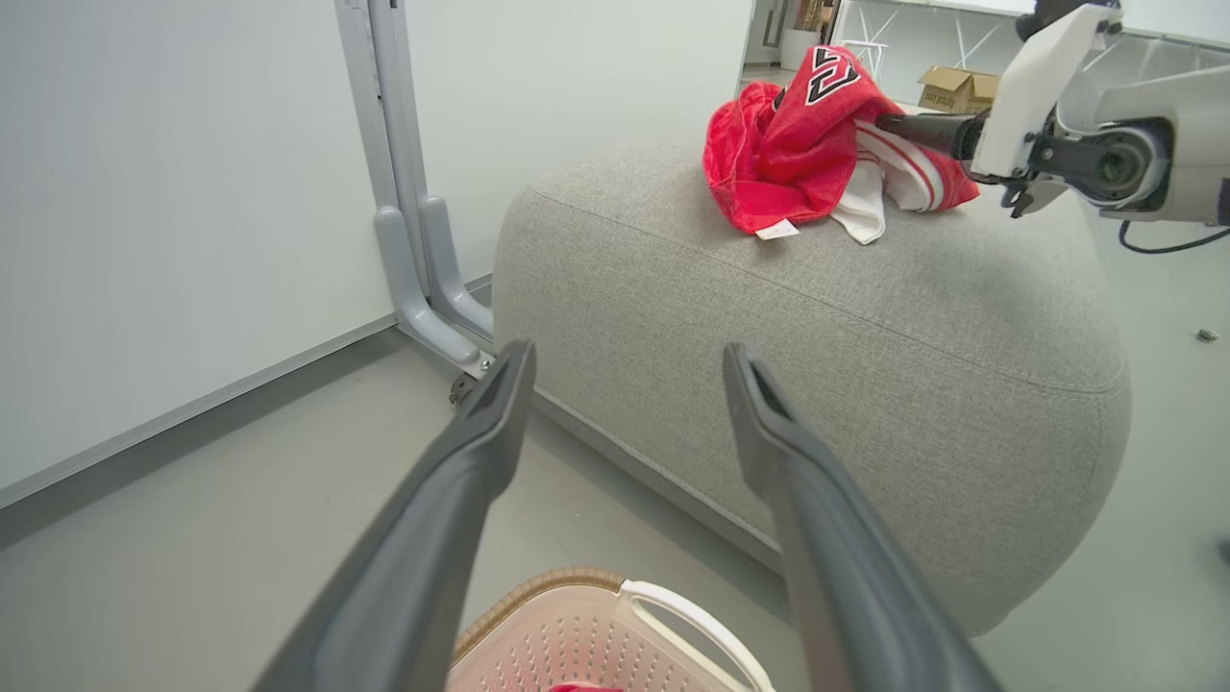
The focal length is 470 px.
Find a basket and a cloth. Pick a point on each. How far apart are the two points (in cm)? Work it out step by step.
Basket: at (570, 632), depth ≈ 34.9 cm
Cloth: at (804, 164), depth ≈ 37.5 cm
Gap across the image ≈ 40.5 cm
Depth gap = 37.5 − 34.9 = 2.6 cm
Distance = √(gap across the image² + depth gap²) = √(40.5² + 2.6²) = 40.6 cm
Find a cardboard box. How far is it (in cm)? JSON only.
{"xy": [958, 89], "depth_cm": 259.3}
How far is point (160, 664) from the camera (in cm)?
37.6
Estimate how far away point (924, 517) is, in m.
0.310
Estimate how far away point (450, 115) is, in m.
0.644
